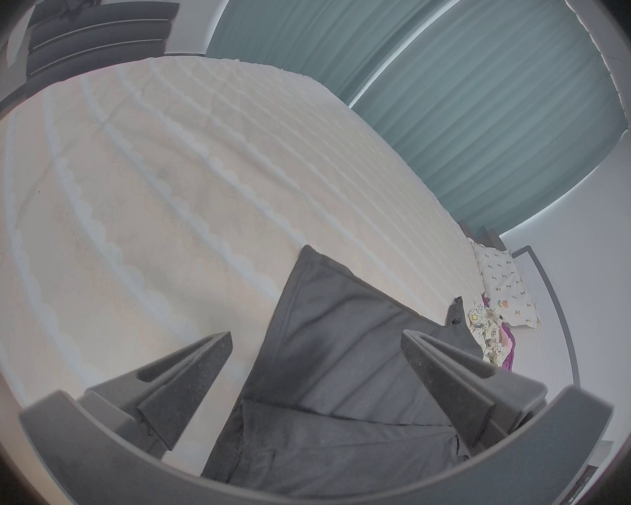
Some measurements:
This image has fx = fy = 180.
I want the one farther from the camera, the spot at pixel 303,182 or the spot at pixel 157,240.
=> the spot at pixel 303,182
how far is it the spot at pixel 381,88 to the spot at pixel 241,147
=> 1385 millimetres
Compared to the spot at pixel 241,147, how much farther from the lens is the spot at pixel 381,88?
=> 747 millimetres
